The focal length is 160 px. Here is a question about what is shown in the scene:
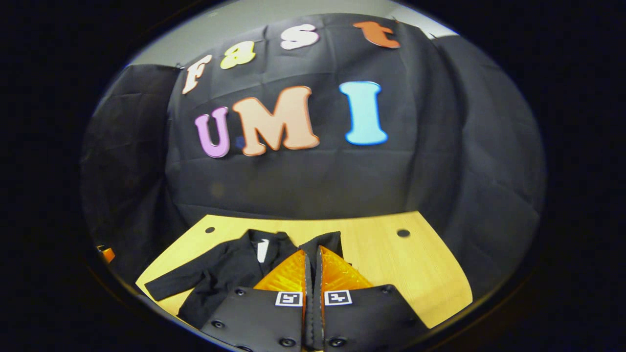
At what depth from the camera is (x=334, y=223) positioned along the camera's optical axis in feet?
2.15

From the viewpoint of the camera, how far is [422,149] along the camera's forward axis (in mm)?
581

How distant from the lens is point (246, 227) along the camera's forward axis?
2.246 ft

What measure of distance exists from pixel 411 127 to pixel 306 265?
0.73m

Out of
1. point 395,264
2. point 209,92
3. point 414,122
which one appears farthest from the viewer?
point 209,92

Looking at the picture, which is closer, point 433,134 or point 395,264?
point 395,264

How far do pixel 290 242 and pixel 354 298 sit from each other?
0.47m

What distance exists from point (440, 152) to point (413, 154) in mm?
173

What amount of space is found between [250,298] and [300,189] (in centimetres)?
71.6

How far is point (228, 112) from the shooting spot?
67.3 cm

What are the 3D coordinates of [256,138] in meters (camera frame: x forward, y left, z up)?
(0.712, 0.258, 0.293)

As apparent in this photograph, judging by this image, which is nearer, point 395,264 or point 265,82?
point 395,264

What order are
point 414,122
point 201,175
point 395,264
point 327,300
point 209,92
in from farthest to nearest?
point 201,175, point 209,92, point 414,122, point 395,264, point 327,300

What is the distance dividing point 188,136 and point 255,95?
0.57m

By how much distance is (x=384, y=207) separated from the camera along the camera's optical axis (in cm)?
71.9

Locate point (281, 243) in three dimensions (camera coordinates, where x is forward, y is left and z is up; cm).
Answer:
(47.9, 8.8, -18.6)

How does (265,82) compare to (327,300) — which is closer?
(327,300)

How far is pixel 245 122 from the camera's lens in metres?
0.68

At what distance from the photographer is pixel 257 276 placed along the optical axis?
0.36m

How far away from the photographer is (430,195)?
0.66 metres

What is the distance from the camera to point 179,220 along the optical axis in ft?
3.28

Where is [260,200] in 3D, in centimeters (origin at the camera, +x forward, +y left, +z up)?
(83.9, 26.3, -5.2)

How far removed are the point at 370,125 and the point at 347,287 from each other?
26.88 inches
